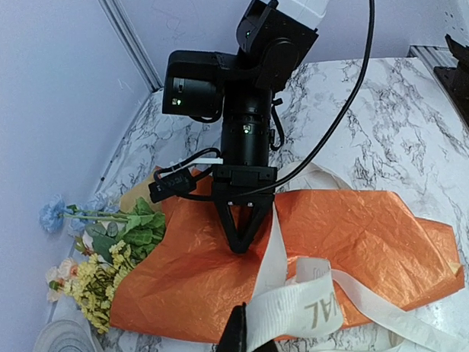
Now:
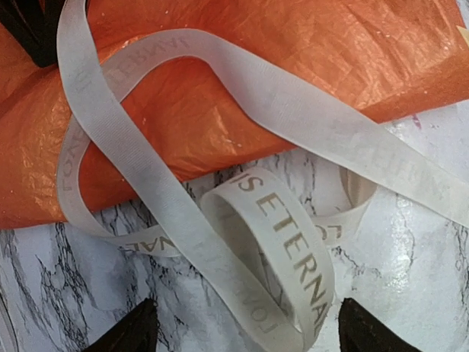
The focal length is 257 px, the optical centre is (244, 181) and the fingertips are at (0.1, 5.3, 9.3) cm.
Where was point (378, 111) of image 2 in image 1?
[408, 307]
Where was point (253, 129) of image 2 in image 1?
[357, 315]
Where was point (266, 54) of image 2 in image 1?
[366, 284]
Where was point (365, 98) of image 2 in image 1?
[402, 303]
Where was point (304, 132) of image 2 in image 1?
[378, 317]
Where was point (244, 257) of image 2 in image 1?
out of view
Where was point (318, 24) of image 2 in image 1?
[388, 271]
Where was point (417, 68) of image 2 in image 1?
[426, 288]
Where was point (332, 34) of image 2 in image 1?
[392, 276]
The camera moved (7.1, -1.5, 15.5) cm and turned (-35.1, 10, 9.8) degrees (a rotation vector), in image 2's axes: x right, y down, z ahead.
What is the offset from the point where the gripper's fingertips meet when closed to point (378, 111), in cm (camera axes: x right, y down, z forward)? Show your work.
Match in image 1: (408, 307)
Lens distortion: too large to triangulate
Depth: about 9.4 cm
Right of the camera: about 5.6 cm
Down from the camera: about -2.9 cm
From the fingertips = (right, down, depth) - fingertips = (5.6, -2.9, 9.4) - (0.1, 5.3, 9.3) = (5.5, -8.2, 0.1) cm
Between the fingers? no
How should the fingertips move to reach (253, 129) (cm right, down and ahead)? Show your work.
Match in image 1: (357, 315)
Lens distortion: too large to triangulate
Depth: about 10.2 cm
Right of the camera = (x - centre x) * depth / focal length = (253 - 244) * 10.2 / 257 = 0.4 cm
Down from the camera = (y - centre y) * depth / focal length = (129 - 181) * 10.2 / 257 = -2.1 cm
From the fingertips = (right, down, depth) - fingertips = (0.4, -2.1, 10.2) - (0.1, 5.3, 9.3) = (0.3, -7.4, 0.9) cm
Between the fingers? no
